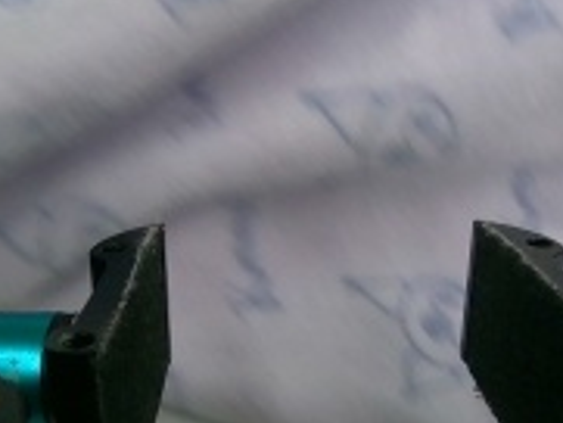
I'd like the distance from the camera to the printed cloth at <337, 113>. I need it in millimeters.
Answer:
131
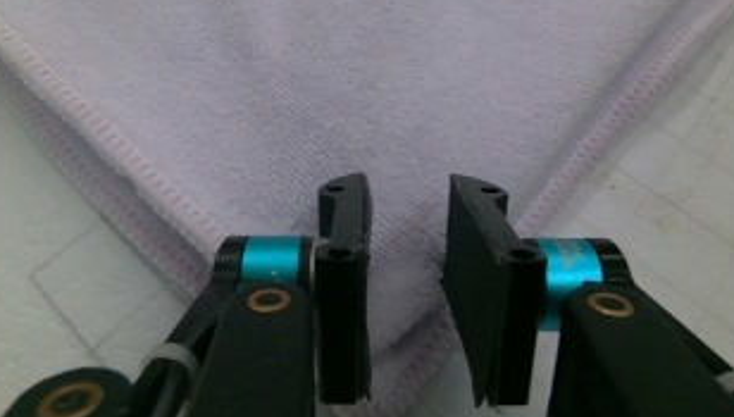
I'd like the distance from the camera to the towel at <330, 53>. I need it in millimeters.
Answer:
145
